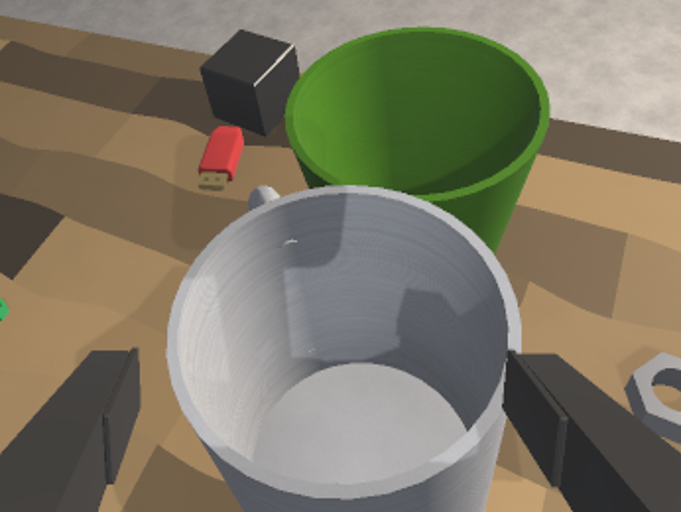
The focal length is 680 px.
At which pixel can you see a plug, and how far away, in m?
(221,158), 0.352 m

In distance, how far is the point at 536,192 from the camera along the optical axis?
335 millimetres

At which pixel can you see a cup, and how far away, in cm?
[424,121], 29.5 cm

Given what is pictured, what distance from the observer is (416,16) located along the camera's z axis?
1.525 m

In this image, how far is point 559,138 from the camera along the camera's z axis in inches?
13.94

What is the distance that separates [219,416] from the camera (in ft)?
0.704

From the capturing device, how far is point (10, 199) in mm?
362

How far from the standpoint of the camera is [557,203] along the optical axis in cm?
33.0

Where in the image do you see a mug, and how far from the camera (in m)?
[349, 383], 0.280 m

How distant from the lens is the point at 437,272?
0.212m
